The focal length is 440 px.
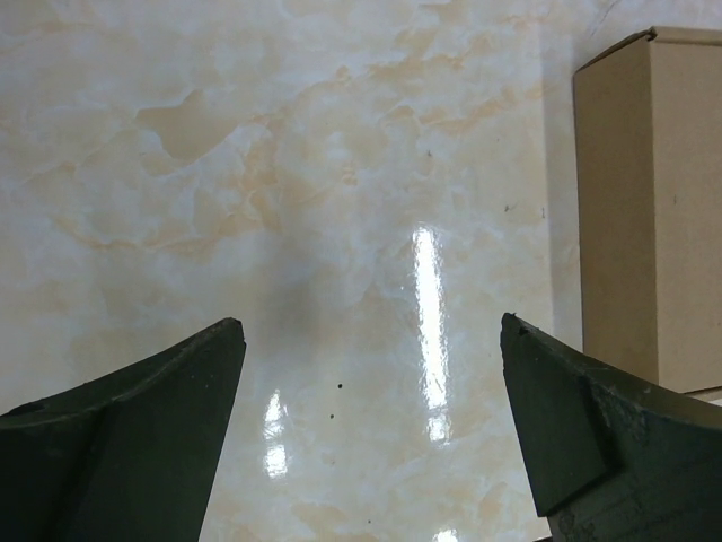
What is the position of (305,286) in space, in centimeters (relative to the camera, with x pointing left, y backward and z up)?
(3.1, -21.9, -0.7)

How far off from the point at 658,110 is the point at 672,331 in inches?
4.20

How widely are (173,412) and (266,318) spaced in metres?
0.118

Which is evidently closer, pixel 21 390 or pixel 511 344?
pixel 511 344

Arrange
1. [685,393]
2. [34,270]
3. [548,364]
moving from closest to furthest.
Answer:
[548,364] → [34,270] → [685,393]

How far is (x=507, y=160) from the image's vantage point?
244 mm

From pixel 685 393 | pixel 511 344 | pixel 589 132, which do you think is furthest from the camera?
pixel 589 132

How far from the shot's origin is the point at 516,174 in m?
0.246

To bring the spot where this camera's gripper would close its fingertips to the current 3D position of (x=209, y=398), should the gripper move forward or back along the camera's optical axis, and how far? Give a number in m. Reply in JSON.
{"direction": "back", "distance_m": 0.031}

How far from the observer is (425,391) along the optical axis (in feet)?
0.779

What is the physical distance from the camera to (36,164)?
0.614 ft

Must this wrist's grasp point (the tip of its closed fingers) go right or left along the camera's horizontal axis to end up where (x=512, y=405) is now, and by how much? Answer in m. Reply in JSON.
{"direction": "right", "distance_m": 0.044}

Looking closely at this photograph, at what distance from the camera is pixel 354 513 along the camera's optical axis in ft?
0.754

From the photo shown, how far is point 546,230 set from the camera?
25.2 centimetres

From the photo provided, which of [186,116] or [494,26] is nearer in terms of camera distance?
[186,116]

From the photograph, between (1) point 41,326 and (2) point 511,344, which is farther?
(1) point 41,326

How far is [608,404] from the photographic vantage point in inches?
3.15

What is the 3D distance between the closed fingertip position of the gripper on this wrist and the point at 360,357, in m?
0.082

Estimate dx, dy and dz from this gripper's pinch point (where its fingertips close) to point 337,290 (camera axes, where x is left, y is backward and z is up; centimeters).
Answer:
(1.6, -7.4, 1.0)

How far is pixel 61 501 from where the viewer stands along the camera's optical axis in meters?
0.065

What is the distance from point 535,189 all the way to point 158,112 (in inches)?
7.82

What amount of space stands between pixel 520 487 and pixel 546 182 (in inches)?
6.98

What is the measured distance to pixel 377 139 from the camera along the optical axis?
0.225m

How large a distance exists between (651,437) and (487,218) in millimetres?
185

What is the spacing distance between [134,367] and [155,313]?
11.1cm

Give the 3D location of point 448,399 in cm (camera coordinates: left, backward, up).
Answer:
(-4.5, -24.1, -7.0)

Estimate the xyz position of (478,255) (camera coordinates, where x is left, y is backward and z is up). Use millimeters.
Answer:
(-61, -242, 9)
